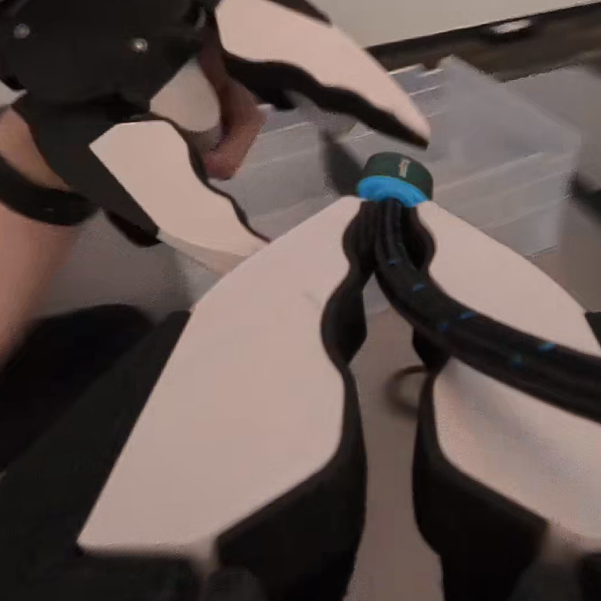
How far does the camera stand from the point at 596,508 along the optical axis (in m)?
0.065

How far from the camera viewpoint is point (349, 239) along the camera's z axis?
11.3 centimetres

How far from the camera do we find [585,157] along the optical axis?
0.583 m

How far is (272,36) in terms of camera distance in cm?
22.3

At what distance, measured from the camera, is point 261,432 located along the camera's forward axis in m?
0.079

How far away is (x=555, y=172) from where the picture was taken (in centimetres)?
42.6

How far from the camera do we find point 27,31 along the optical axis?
0.758 feet

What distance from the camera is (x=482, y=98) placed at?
525 mm
